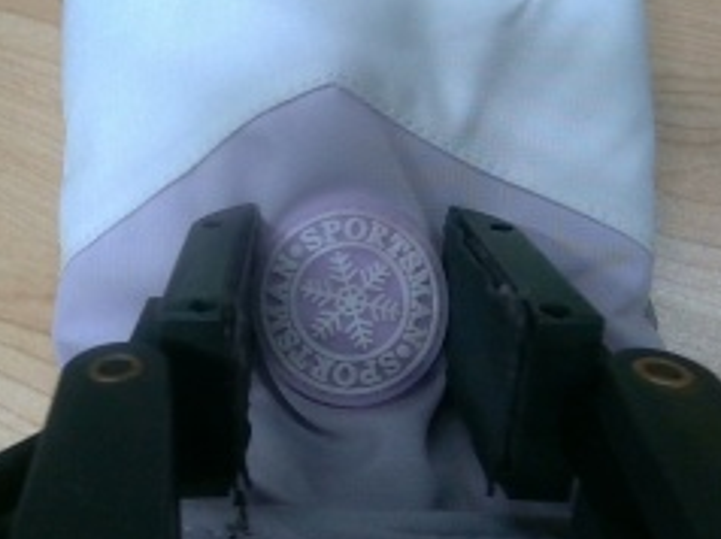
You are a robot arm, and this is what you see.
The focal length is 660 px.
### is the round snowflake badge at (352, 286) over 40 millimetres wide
no

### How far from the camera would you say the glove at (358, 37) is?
105 millimetres

